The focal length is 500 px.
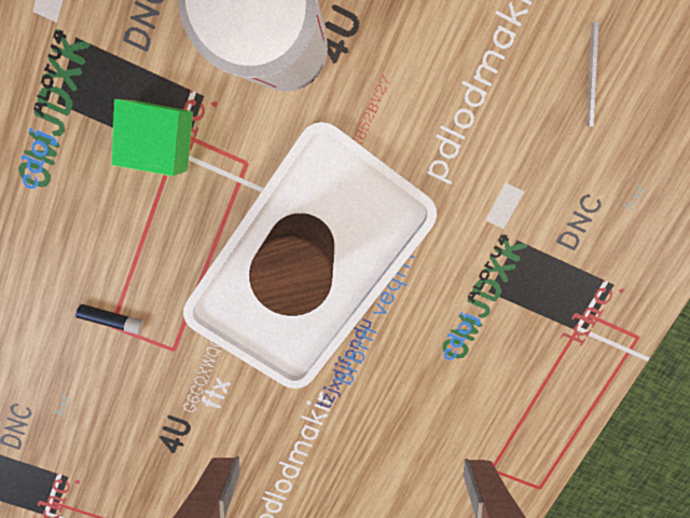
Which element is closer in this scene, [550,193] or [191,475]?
[550,193]

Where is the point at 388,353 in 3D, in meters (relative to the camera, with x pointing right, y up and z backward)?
(0.033, -0.072, -0.377)

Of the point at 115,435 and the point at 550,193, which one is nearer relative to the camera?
the point at 550,193

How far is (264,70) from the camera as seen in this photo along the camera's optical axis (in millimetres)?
198

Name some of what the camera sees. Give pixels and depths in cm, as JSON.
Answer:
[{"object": "tray", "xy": [366, 255], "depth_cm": 35.3}, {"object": "block", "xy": [151, 137], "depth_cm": 30.5}, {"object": "can", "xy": [259, 39], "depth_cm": 19.3}, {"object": "battery", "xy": [109, 318], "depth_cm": 35.9}, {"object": "cylinder", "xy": [293, 266], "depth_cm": 28.0}]

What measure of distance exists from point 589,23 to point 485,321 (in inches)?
8.32

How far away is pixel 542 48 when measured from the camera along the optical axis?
1.042 feet

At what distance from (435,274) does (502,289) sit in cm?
5.2

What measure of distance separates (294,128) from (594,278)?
241mm

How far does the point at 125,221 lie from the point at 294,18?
216 millimetres

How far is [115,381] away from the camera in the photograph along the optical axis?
0.38 metres

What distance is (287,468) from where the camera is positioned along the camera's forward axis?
1.331 ft

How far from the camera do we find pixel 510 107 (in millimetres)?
328

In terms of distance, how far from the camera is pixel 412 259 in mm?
357

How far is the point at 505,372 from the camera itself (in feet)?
1.25

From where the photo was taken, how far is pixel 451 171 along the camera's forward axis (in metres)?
0.34

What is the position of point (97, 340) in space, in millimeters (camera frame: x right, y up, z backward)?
(-181, -60, -374)
